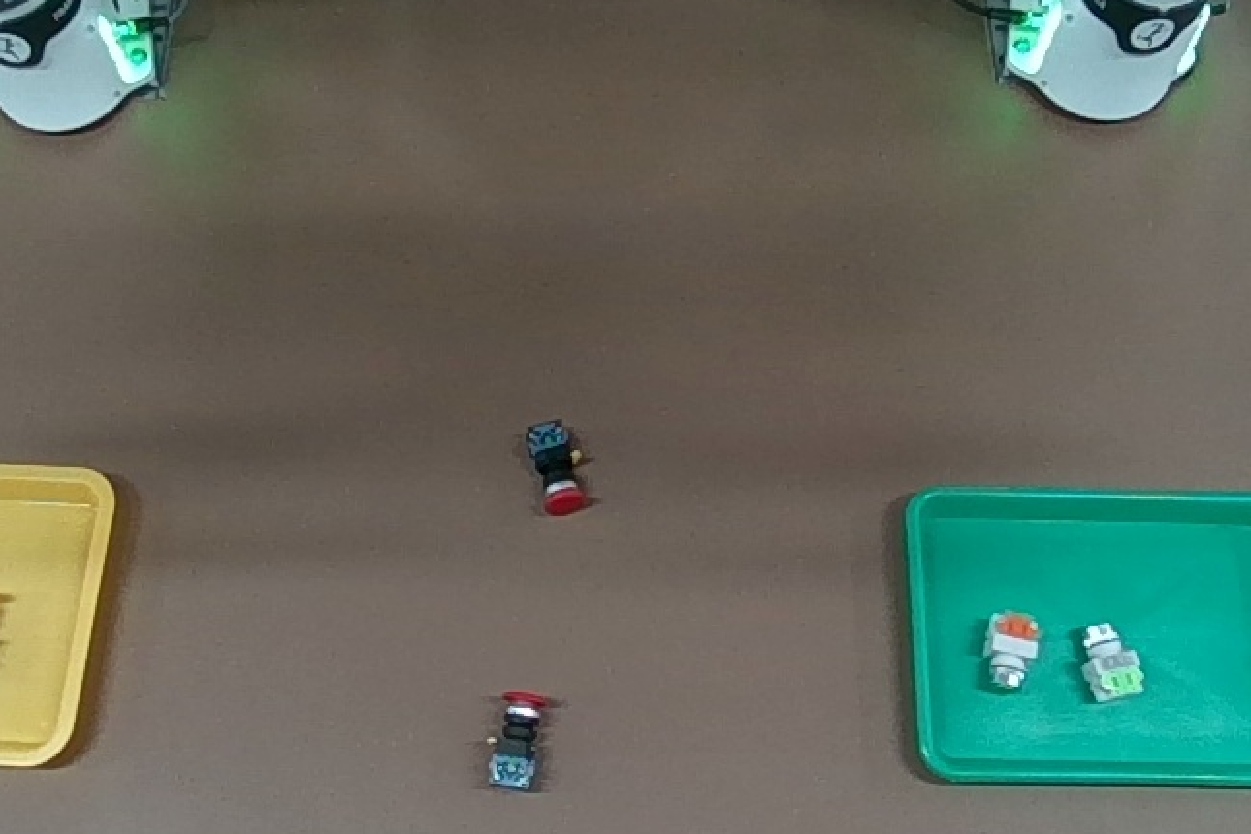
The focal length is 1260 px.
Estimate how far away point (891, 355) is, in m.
1.177
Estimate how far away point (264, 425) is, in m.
1.169
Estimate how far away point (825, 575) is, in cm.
110.3
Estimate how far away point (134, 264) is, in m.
1.227
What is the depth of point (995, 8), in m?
1.302
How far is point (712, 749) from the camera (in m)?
1.056
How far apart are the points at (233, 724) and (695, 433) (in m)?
0.479
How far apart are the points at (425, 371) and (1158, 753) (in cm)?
71.7
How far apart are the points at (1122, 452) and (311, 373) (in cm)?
74.6
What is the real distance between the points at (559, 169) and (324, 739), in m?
0.588
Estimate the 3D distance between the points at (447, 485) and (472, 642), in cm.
14.8
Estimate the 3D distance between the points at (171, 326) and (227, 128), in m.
0.225
